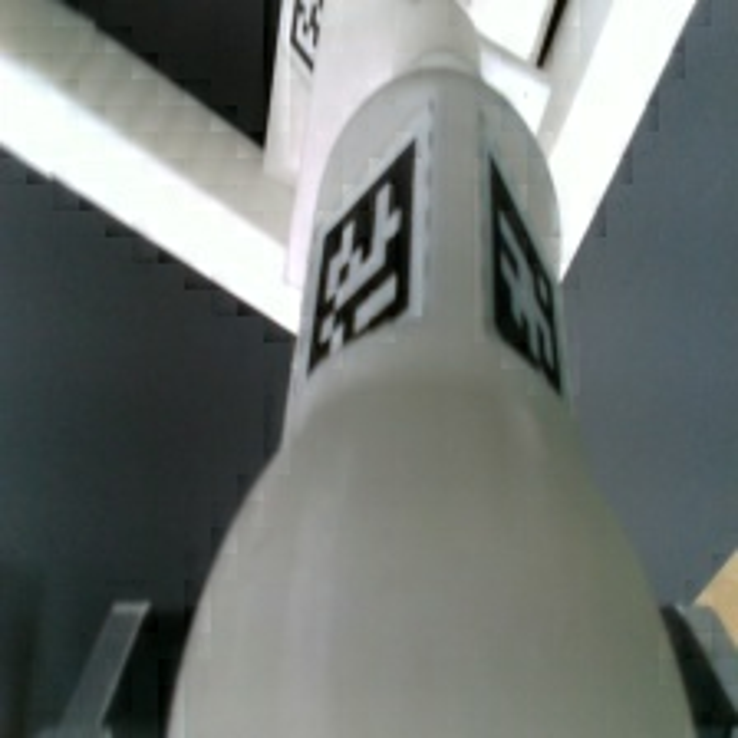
Q1. Range to the spot at x=634, y=472?
A1. 0.257 metres

Q2. Estimate the distance from the camera to the spot at x=663, y=235.
A2. 0.210 metres

Q3. Estimate the distance from the camera to the spot at x=700, y=255.
A3. 0.212 metres

Q4. Estimate the camera's range to the spot at x=87, y=57.
A4. 0.178 metres

Q5. How far apart are the spot at x=709, y=317 and the spot at x=70, y=594 in real space, point to point?
A5. 0.356 metres

